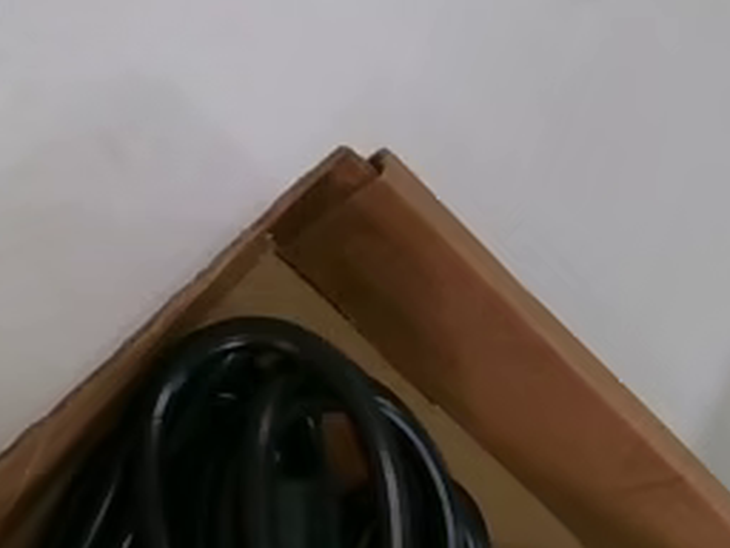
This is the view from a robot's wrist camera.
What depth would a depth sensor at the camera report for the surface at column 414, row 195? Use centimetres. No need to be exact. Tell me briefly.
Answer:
24 cm from the camera.
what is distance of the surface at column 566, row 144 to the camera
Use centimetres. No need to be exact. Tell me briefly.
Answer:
It's about 34 cm away.
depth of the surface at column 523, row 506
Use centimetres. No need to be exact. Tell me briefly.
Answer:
I'd estimate 29 cm.
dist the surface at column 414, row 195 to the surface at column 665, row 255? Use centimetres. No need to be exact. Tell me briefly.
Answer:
14 cm
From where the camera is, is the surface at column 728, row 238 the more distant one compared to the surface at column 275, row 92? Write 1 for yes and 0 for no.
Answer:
1
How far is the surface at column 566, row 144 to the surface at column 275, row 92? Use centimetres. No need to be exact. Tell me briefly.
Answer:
Best guess: 9 cm.
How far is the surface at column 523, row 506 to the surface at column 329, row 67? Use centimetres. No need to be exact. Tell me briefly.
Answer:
My estimate is 13 cm.
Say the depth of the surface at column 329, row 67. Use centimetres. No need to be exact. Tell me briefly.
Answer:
Close to 30 cm.
